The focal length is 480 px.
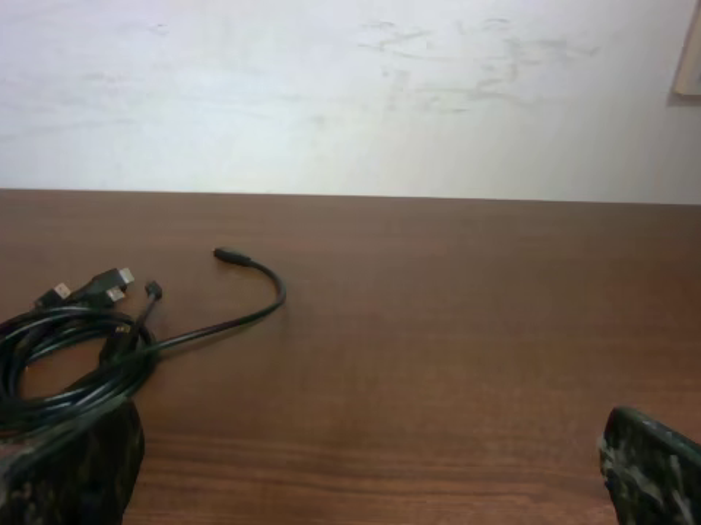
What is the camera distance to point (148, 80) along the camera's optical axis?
58.0 cm

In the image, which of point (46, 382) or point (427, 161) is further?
point (427, 161)

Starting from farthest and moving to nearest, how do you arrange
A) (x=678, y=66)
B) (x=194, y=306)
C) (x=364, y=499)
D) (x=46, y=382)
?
(x=678, y=66) → (x=194, y=306) → (x=46, y=382) → (x=364, y=499)

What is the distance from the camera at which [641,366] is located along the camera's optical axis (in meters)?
0.345

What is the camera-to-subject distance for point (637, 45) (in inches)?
20.17

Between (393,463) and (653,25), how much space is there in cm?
53.8

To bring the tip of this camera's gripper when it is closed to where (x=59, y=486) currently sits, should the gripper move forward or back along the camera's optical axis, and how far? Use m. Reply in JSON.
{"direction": "back", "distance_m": 0.023}

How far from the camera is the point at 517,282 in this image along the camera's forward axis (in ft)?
1.476

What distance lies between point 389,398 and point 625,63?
0.475 metres

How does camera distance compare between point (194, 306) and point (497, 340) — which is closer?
point (497, 340)

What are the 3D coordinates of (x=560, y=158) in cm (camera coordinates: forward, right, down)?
(58.3, 26.5, -13.2)

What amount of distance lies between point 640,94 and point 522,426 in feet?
1.472

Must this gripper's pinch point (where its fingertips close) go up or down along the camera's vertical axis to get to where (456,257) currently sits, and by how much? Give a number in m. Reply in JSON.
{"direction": "up", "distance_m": 0.040}

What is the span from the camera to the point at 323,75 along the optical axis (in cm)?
55.9

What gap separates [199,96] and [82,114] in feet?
0.506

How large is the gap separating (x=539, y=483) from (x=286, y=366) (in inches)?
7.34

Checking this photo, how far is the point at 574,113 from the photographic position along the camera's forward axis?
0.554m

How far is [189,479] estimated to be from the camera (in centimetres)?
27.7

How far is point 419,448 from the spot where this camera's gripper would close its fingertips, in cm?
21.4

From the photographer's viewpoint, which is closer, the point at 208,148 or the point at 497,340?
the point at 497,340

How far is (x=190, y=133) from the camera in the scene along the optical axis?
60.7 cm

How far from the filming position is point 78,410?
310 millimetres

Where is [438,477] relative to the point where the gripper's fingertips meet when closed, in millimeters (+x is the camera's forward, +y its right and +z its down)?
(177, 47, 91)

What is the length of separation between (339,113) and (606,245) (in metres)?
0.346

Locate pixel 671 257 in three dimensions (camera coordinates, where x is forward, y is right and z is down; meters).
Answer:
(0.483, 0.341, -0.005)

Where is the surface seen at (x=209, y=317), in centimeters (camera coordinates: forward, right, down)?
(41.1, -11.9, 4.7)

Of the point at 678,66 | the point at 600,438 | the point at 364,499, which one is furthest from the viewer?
the point at 678,66
